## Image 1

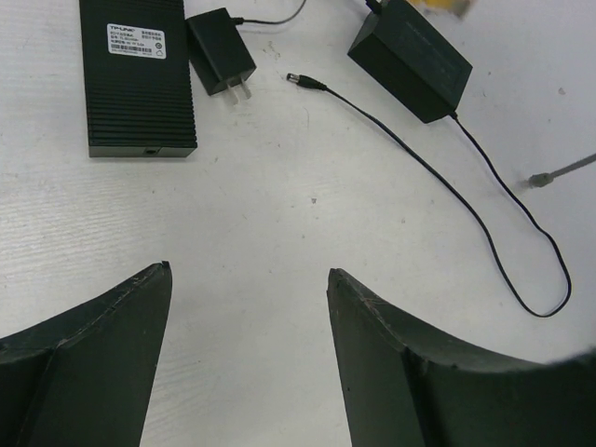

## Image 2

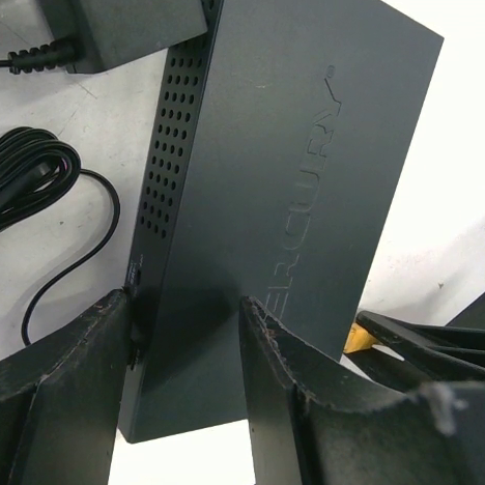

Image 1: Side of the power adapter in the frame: right.
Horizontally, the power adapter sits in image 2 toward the left.
